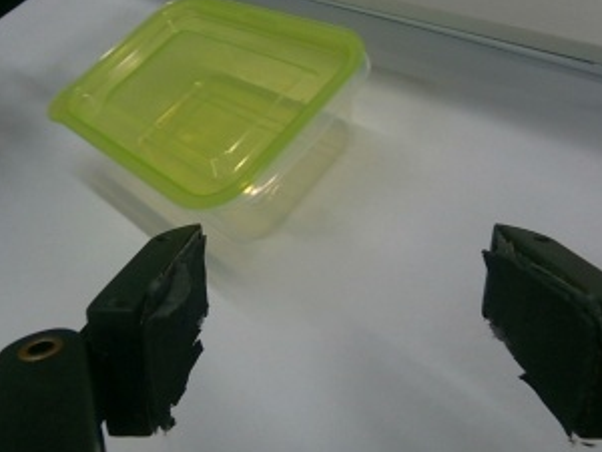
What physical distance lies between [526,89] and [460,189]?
2.66 inches

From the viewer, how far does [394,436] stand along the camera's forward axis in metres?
0.153

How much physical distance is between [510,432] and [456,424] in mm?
17

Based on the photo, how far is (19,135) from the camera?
0.327 metres

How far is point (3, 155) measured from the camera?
0.319 m

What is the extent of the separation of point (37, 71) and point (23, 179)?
0.129 metres

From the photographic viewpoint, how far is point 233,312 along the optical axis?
7.77 inches

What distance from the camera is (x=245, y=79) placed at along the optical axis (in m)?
0.267

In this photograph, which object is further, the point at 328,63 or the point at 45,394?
the point at 328,63

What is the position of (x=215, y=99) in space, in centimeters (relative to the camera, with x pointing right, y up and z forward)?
(-5.2, 7.7, 26.8)

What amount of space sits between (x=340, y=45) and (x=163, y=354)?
6.63 inches

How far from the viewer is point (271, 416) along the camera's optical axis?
0.168 meters

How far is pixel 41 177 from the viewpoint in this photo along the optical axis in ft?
0.956

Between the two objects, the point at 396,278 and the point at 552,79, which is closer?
the point at 396,278

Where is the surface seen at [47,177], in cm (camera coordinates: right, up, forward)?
(-16.7, 3.2, 28.9)

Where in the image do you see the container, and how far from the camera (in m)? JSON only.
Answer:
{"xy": [215, 93], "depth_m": 0.270}

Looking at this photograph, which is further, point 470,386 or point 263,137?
point 263,137

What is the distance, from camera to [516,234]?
9.2cm
